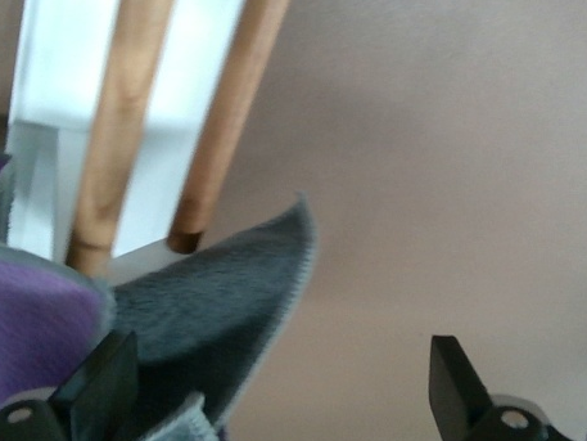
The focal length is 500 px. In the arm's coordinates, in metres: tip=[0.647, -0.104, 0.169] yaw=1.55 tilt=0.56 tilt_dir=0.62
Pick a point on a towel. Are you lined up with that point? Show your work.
Towel: pixel (210, 318)
Going straight down, the gripper lands at: (197, 145)
Gap right in the picture ≈ -0.018 m (measured parallel to the ground, though from here the point appears right of the landing spot)
Gap up in the picture ≈ -0.021 m
Picture right, in the arm's axes = (cos(yaw), sin(yaw)) = (cos(1.55), sin(1.55)) = (0.021, 1.000)
Picture up, in the arm's axes = (-sin(yaw), cos(yaw)) = (-1.000, 0.021)
Move = gap right × picture right + gap up × picture up = -0.018 × (0.021, 1.000) + (-0.021) × (-1.000, 0.021) = (0.021, -0.018) m
Target = tip + move = (0.647, -0.104) + (0.021, -0.018) = (0.668, -0.122) m
Distance to move = √(0.021² + (-0.018)²) = 0.028 m
Lined up (within 0.02 m)? 0.028 ≥ 0.02, so no
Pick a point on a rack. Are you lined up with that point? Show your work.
Rack: pixel (76, 54)
Going straight down, the gripper lands at: (197, 145)
Gap right in the picture ≈ -0.053 m
Gap up in the picture ≈ 0.063 m
Picture right, in the arm's axes = (cos(yaw), sin(yaw)) = (cos(1.55), sin(1.55)) = (0.021, 1.000)
Picture up, in the arm's axes = (-sin(yaw), cos(yaw)) = (-1.000, 0.021)
Move = gap right × picture right + gap up × picture up = -0.053 × (0.021, 1.000) + 0.063 × (-1.000, 0.021) = (-0.064, -0.052) m
Target = tip + move = (0.647, -0.104) + (-0.064, -0.052) = (0.583, -0.156) m
Distance to move = √((-0.064)² + (-0.052)²) = 0.082 m
Lined up (within 0.02 m)? 0.082 ≥ 0.02, so no
